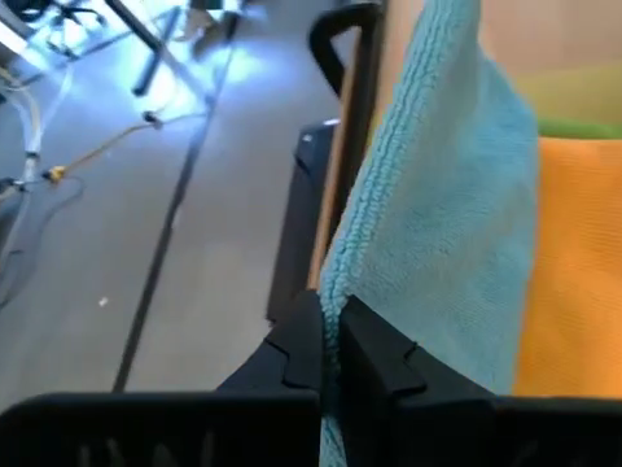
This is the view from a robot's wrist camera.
nearer item, the spot at pixel (222, 286) vs the spot at pixel (31, 113) ... spot at pixel (222, 286)
distance from the spot at pixel (8, 191) to the spot at pixel (153, 142) (centimeters) ... 132
estimated depth of the spot at pixel (153, 142) (centimeters) ... 229
depth reading for the spot at pixel (3, 375) (centimeters) ... 198
